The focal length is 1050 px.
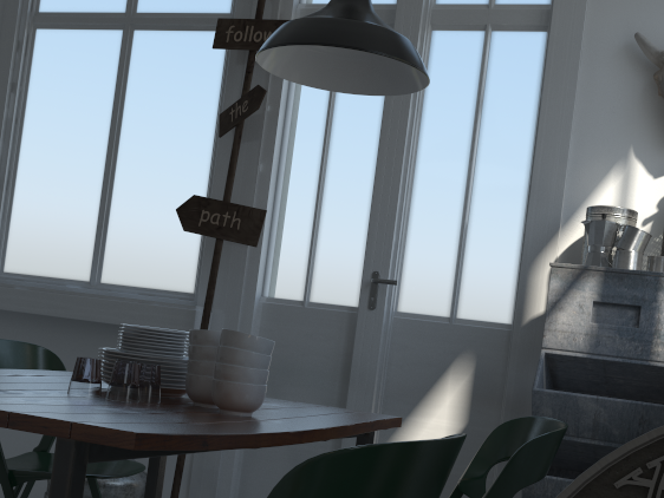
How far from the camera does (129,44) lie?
18.0 ft

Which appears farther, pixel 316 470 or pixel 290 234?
pixel 290 234

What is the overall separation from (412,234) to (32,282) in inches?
81.8

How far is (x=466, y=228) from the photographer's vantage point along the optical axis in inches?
183

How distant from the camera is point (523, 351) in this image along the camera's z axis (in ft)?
14.4

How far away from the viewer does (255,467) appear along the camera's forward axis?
488 cm

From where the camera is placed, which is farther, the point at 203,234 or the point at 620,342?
the point at 203,234

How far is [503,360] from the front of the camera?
4.49 metres

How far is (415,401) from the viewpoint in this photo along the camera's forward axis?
4623 millimetres

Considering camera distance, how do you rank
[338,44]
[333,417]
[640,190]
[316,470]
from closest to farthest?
[316,470], [333,417], [338,44], [640,190]

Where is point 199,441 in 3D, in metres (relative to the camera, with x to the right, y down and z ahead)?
(-0.26, 0.38, 2.06)

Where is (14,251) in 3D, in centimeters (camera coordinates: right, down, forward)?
(-166, 2, 561)

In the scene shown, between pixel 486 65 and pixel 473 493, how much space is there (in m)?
2.20

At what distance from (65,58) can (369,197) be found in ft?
6.24

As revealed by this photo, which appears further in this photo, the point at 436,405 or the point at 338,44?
the point at 436,405

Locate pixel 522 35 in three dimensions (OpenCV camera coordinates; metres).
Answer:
(0.85, -0.94, 4.68)

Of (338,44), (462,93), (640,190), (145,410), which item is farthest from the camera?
(462,93)

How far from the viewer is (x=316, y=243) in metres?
4.93

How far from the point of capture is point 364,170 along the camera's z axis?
16.0ft

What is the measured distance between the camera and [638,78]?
4.39m

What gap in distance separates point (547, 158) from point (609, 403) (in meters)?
1.30

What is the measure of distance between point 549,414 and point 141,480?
185cm

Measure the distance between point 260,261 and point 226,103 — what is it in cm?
80
